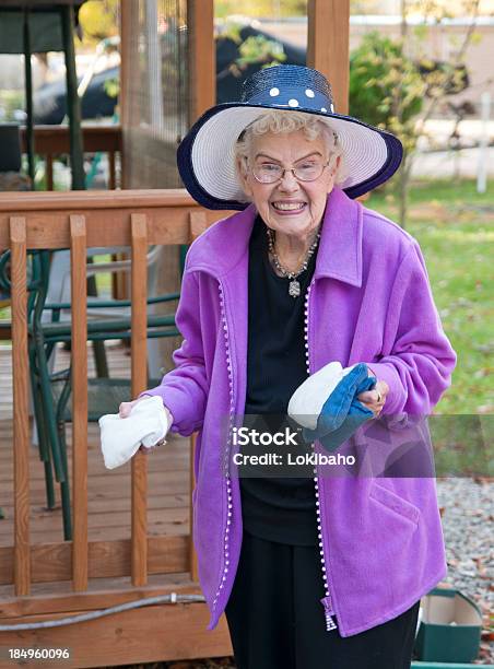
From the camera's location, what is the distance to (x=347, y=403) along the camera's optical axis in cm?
372

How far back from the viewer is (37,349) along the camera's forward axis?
703 cm

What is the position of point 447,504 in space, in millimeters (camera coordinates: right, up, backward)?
(933, -790, -10418)

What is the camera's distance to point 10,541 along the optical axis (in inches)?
294

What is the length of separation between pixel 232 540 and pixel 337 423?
68 centimetres

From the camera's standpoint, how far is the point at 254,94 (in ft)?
13.8

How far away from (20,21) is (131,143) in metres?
1.86

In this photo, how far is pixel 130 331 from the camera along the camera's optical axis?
22.5 feet

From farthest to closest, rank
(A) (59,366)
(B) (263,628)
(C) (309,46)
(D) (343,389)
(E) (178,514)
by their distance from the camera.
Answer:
1. (A) (59,366)
2. (E) (178,514)
3. (C) (309,46)
4. (B) (263,628)
5. (D) (343,389)

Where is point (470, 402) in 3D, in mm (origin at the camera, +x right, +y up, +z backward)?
(1410, -431, -14138)

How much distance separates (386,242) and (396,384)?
371 millimetres

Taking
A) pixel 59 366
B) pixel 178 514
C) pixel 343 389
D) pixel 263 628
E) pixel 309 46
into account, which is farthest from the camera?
pixel 59 366

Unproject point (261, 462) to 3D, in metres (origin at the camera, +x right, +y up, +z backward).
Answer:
(0.03, -0.24, -4.27)

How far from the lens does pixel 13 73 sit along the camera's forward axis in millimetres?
31278

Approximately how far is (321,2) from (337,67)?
21cm

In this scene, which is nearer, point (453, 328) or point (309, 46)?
point (309, 46)

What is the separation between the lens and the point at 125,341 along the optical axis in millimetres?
12582

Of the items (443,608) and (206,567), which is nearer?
(206,567)

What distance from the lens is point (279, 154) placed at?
4.13 m

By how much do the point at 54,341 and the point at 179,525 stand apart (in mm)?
837

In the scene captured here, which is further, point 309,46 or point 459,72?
point 459,72

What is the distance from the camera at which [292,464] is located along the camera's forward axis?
13.8ft

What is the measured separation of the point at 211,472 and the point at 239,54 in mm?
18035
